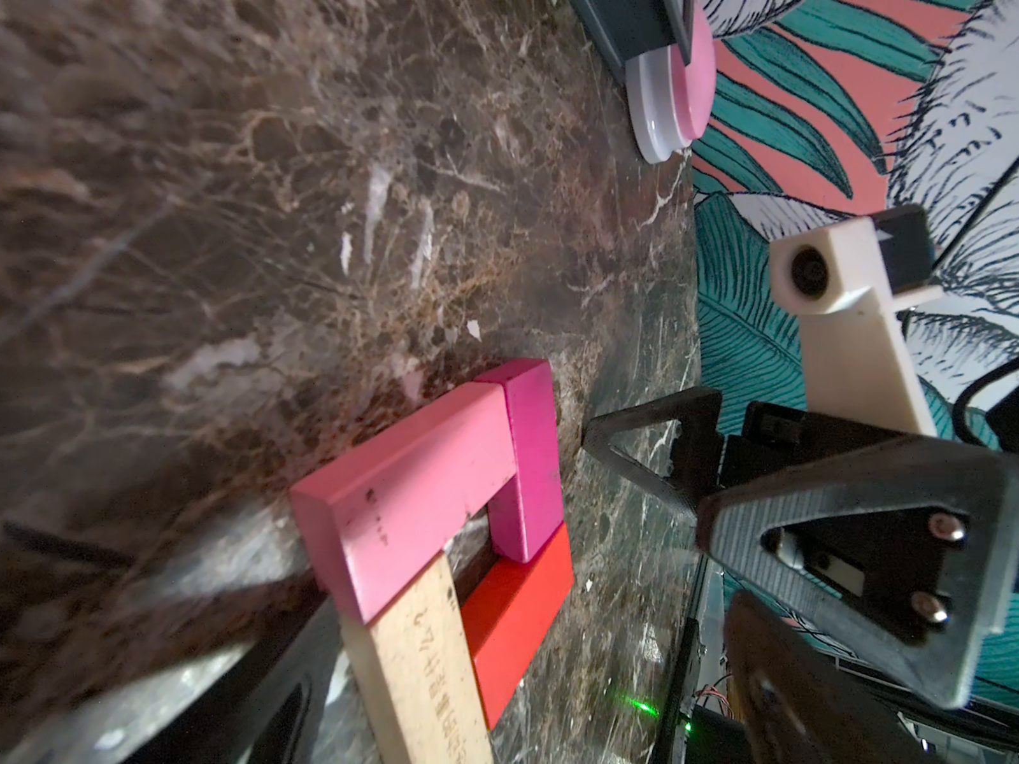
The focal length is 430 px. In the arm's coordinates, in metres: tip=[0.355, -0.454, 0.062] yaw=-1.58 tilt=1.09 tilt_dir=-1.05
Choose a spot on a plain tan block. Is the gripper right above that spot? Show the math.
Plain tan block: at (411, 664)
Where the gripper would land: (438, 583)
Gap right in the image: about -0.009 m
Gap up in the image: about -0.015 m
Image right, in the arm's axes = (cos(yaw), sin(yaw)) = (cos(-1.58), sin(-1.58)) = (-0.009, -1.000)
Image up, in the arm's axes = (-sin(yaw), cos(yaw)) = (1.000, -0.009)
Move = gap right * image right + gap up * image up = -0.009 * (-0.009, -1.000) + (-0.015) * (1.000, -0.009) = (-0.015, 0.009) m
New position = tip + move = (0.355, -0.454) + (-0.015, 0.009) = (0.340, -0.445) m
Distance to move = sqrt((-0.015)^2 + 0.009^2) = 0.017 m
Lined up (within 0.02 m)? 0.017 < 0.02, so yes
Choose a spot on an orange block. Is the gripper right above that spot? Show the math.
Orange block: at (509, 611)
Where the gripper would land: (438, 583)
Gap right in the image: about 0.031 m
Gap up in the image: about -0.021 m
Image right, in the arm's axes = (cos(yaw), sin(yaw)) = (cos(-1.58), sin(-1.58)) = (-0.009, -1.000)
Image up, in the arm's axes = (-sin(yaw), cos(yaw)) = (1.000, -0.009)
Move = gap right * image right + gap up * image up = 0.031 * (-0.009, -1.000) + (-0.021) * (1.000, -0.009) = (-0.021, -0.031) m
New position = tip + move = (0.355, -0.454) + (-0.021, -0.031) = (0.334, -0.485) m
Distance to move = sqrt((-0.021)^2 + (-0.031)^2) = 0.037 m
Lined up (within 0.02 m)? 0.037 >= 0.02, so no
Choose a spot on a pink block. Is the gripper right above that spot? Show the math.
Pink block: at (390, 500)
Where the gripper would land: (438, 583)
Gap right in the image: about -0.017 m
Gap up in the image: about 0.024 m
Image right, in the arm's axes = (cos(yaw), sin(yaw)) = (cos(-1.58), sin(-1.58)) = (-0.009, -1.000)
Image up, in the arm's axes = (-sin(yaw), cos(yaw)) = (1.000, -0.009)
Move = gap right * image right + gap up * image up = -0.017 * (-0.009, -1.000) + 0.024 * (1.000, -0.009) = (0.024, 0.017) m
New position = tip + move = (0.355, -0.454) + (0.024, 0.017) = (0.379, -0.437) m
Distance to move = sqrt(0.024^2 + 0.017^2) = 0.029 m
Lined up (within 0.02 m)? 0.029 >= 0.02, so no
